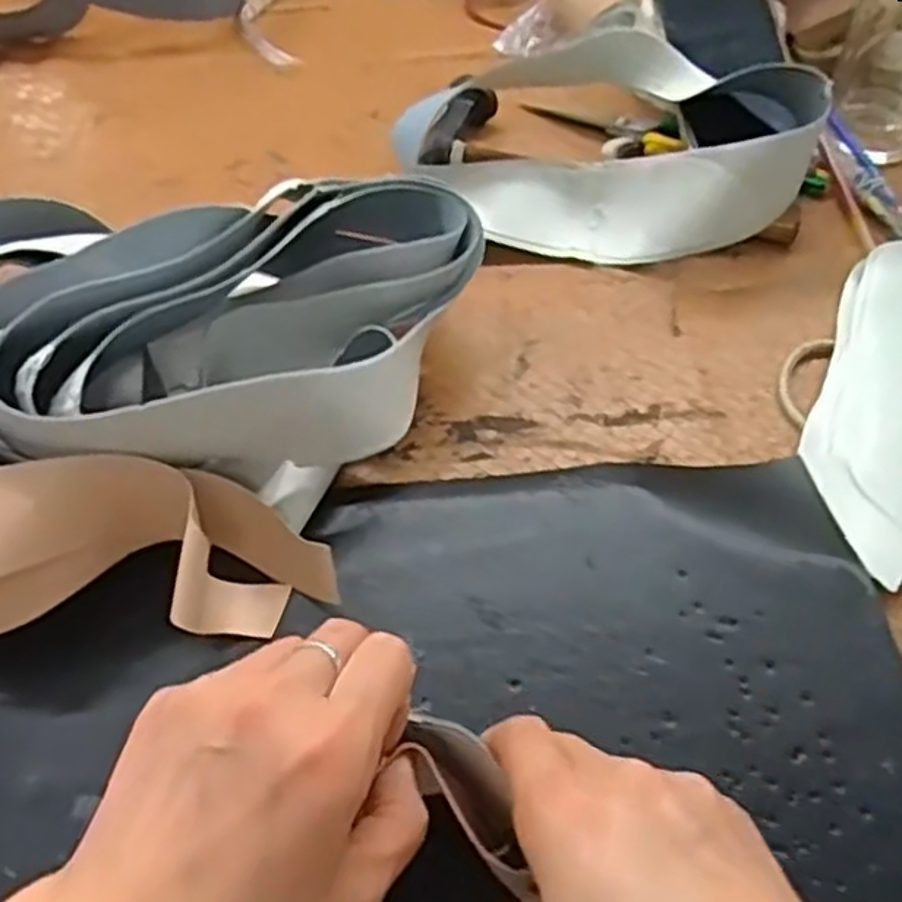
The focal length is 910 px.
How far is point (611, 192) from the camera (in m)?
0.507
